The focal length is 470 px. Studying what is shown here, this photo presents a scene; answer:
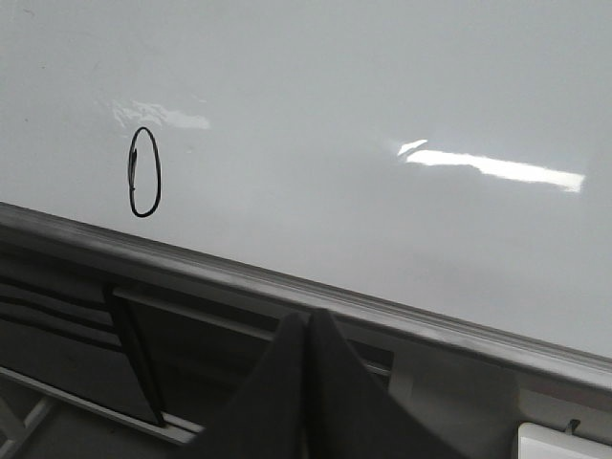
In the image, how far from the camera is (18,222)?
0.399 m

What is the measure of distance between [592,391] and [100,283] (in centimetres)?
43.7

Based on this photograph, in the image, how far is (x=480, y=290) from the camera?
298 mm

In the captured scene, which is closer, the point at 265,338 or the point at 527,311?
the point at 527,311

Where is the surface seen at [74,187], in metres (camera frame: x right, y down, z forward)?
(-0.192, -0.026, 0.385)

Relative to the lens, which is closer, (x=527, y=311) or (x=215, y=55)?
(x=527, y=311)

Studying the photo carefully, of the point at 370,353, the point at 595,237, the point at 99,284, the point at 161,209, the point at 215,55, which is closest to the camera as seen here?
the point at 595,237

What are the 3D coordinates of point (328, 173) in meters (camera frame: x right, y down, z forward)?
(0.013, -0.031, 0.317)

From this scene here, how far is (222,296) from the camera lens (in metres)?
0.369

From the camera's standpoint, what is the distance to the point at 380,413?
0.072 m

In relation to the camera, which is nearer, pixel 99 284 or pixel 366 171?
pixel 366 171

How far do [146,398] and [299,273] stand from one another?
402 millimetres

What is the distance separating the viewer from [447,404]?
40.8 centimetres

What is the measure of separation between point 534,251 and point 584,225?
1.21 inches

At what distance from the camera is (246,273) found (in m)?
0.344

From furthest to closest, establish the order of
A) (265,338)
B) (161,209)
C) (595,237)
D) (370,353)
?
(265,338), (370,353), (161,209), (595,237)

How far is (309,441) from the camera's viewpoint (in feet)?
0.318

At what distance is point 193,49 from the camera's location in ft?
1.103

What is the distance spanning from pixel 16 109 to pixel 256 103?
0.218 meters

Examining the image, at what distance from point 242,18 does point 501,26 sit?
6.51 inches

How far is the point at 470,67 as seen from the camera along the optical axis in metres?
0.277

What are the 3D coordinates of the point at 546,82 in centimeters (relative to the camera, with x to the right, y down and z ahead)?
(13.3, -7.7, 26.5)

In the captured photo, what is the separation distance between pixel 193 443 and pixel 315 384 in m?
0.033
